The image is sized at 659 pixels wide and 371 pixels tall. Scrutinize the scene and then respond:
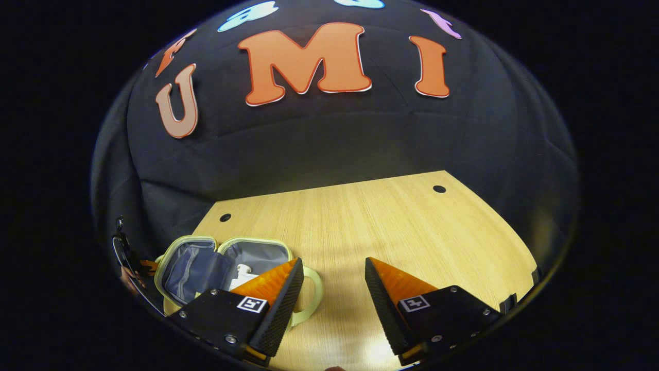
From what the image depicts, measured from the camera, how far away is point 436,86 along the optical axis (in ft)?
1.094

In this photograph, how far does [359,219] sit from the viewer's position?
435mm

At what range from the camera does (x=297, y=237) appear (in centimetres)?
40.1

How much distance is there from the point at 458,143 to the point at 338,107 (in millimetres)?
491

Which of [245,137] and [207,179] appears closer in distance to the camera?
[245,137]

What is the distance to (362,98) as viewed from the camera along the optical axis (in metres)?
0.373

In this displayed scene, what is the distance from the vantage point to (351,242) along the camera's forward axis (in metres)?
0.374

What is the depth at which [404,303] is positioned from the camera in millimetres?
63

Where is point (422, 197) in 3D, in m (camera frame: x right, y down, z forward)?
(0.300, 0.026, 0.480)

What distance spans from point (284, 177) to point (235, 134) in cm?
23.2

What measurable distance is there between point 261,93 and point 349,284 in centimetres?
54.8

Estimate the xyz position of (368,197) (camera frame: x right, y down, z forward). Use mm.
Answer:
(121, 27, 512)

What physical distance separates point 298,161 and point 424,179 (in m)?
0.469

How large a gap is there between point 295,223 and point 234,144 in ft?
1.088

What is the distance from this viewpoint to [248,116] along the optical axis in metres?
0.376

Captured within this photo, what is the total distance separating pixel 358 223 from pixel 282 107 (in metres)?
0.404

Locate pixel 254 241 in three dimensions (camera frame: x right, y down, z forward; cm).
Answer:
(-17.2, 13.2, 32.6)

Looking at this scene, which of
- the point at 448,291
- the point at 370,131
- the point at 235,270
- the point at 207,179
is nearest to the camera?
the point at 448,291

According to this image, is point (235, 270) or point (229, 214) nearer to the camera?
point (235, 270)

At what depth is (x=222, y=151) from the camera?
0.437 meters

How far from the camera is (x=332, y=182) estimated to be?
570 millimetres

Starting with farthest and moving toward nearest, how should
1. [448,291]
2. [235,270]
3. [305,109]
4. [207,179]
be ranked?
[207,179]
[305,109]
[235,270]
[448,291]
